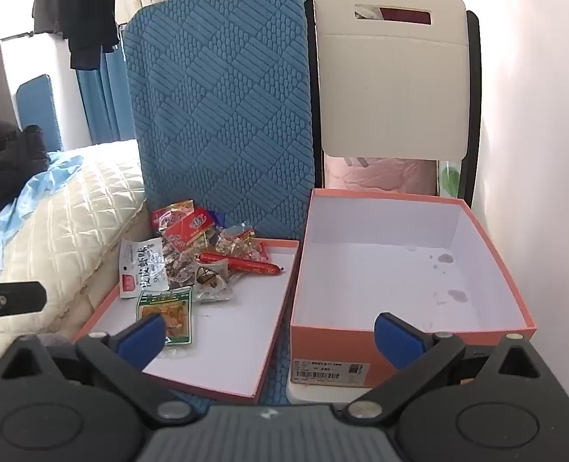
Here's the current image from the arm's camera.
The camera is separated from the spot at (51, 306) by 15 in.
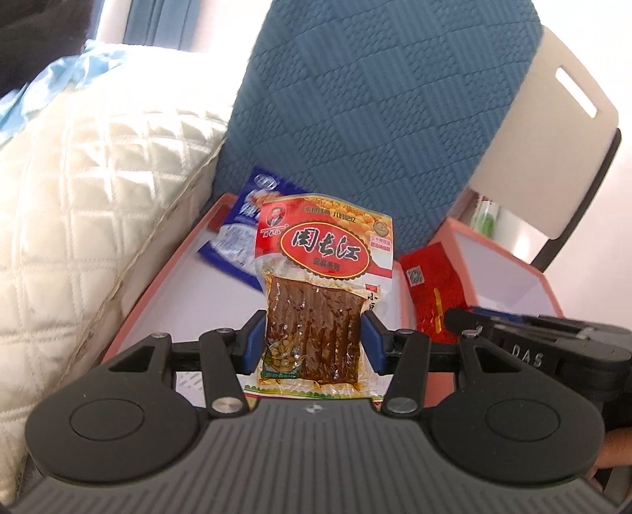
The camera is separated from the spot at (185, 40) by 66 in.
